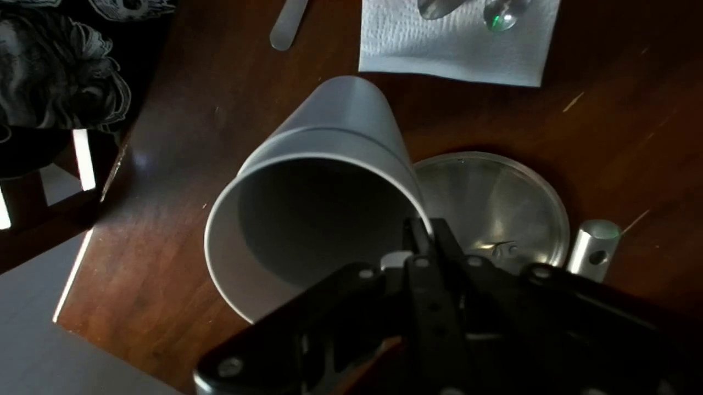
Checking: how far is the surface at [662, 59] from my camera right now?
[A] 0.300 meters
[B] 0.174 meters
A
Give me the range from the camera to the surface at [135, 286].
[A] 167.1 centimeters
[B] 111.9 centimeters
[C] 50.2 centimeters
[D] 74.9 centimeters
C
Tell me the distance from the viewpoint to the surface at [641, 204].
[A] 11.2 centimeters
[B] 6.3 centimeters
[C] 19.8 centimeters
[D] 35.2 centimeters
D
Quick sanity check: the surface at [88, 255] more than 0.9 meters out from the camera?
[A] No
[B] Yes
A
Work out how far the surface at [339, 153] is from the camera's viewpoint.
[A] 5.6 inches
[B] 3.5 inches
A
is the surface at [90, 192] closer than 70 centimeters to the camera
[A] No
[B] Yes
B
